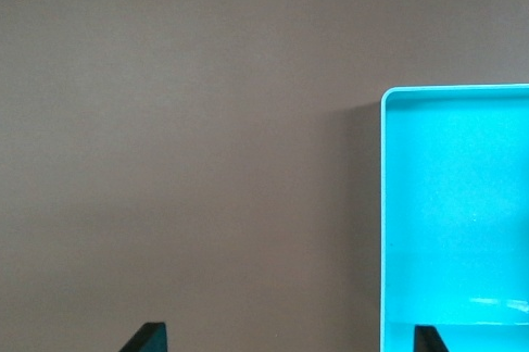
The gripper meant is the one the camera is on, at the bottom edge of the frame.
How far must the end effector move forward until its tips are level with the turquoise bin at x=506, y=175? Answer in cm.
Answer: The turquoise bin at x=506, y=175 is 35.4 cm ahead.
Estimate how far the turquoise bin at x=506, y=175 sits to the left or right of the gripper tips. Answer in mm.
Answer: 241 mm to the right, more or less.
